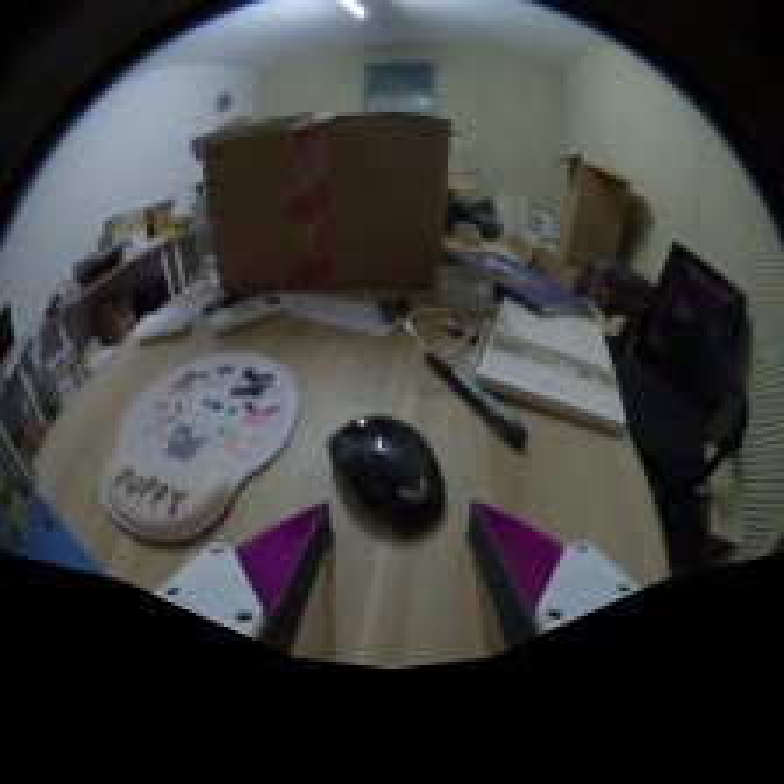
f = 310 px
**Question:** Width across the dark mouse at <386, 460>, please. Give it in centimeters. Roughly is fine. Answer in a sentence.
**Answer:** The real-world width of the dark mouse at <386, 460> is close to 6 centimeters.

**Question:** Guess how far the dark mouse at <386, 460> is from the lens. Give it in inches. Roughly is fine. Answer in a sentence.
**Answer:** The camera sees the dark mouse at <386, 460> at a depth of 8 inches.

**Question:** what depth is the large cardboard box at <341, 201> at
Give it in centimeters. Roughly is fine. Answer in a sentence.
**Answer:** From the lens, the large cardboard box at <341, 201> is about 41 centimeters away.

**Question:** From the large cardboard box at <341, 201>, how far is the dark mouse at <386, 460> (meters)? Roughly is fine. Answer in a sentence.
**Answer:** The 3D distance between the large cardboard box at <341, 201> and the dark mouse at <386, 460> comes to 0.41 meters.

